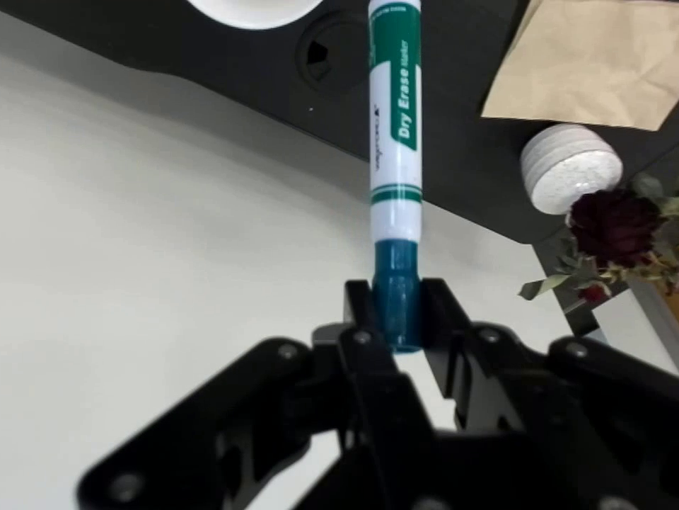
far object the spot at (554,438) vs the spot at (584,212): The spot at (584,212)
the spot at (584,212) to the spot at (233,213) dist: 332 millimeters
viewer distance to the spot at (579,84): 462 millimeters
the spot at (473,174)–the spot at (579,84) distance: 120 millimeters
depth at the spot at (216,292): 486 millimeters
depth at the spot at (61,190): 441 millimeters
